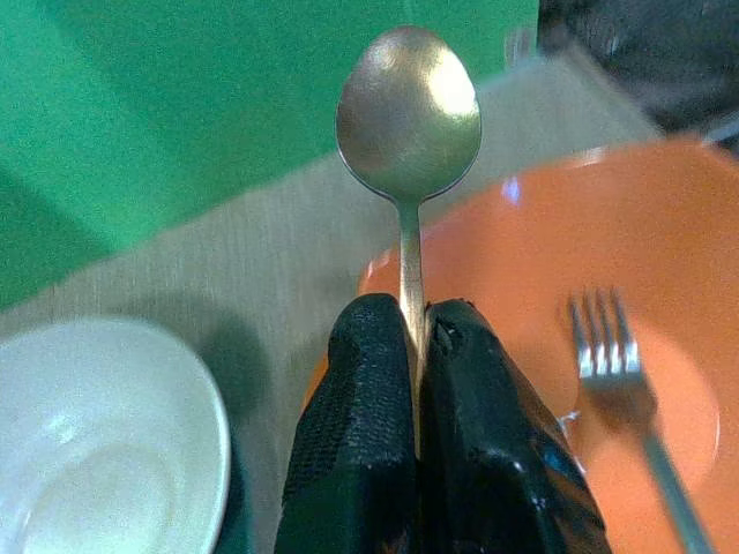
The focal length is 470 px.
> How far into the scene is the point at x=157, y=456, counting from the camera? Answer in a sentence.
Relative to the camera, the point at x=157, y=456 sits at a depth of 0.214 m.
> Give me the range from the camera to the point at x=531, y=319. Answer in a sentence.
From the lens, the point at x=531, y=319 is about 0.218 m away.
> From where this photo was taken, how far away is the point at x=417, y=104? Answer in a sentence.
Seen from the camera, the point at x=417, y=104 lies at a depth of 0.122 m.
